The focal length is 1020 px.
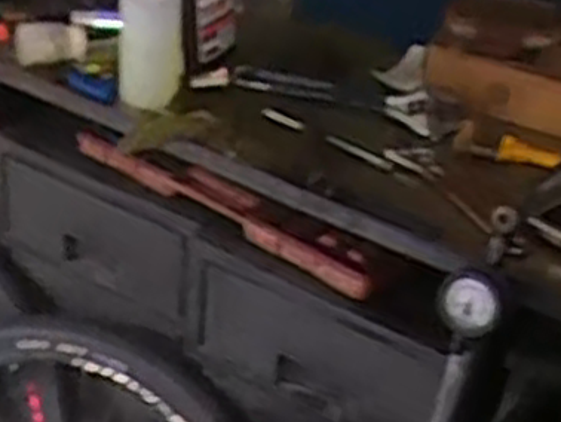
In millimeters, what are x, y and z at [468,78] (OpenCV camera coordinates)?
(241, -170, 1301)

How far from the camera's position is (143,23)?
3.949ft

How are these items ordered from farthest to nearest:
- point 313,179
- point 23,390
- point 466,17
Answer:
point 23,390, point 466,17, point 313,179

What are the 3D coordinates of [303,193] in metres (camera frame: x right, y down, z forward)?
(0.024, -0.018, 1.080)

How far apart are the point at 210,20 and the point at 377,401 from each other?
1.688 ft

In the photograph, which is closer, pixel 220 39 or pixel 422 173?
pixel 422 173

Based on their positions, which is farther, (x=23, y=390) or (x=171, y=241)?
(x=23, y=390)

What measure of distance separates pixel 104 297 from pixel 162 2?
425 millimetres

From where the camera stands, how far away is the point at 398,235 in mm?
1020

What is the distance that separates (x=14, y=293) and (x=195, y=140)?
17.49 inches

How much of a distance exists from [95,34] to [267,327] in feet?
1.523

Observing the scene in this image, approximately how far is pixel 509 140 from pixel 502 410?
1.023 feet

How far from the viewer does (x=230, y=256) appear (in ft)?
3.849

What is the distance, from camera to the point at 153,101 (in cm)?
124.2

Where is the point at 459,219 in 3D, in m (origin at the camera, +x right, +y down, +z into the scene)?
(0.185, 0.008, 1.061)

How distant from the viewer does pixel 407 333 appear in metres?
1.064

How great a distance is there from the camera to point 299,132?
1197mm

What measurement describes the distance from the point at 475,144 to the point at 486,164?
0.111ft

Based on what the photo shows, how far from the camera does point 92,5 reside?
1.419 m

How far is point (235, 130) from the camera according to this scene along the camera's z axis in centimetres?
116.2

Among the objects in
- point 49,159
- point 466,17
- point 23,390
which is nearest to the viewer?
point 466,17

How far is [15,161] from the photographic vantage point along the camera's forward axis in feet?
4.427

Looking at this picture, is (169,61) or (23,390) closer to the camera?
(169,61)
